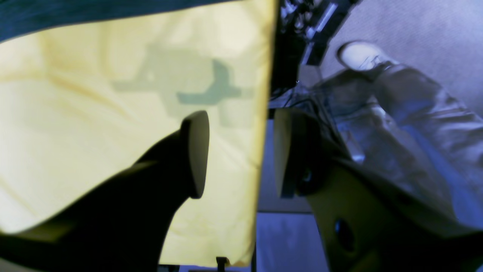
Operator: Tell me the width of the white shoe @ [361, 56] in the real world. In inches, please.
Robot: Around 4.8 in across.
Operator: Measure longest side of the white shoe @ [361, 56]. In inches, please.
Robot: About 8.7 in.
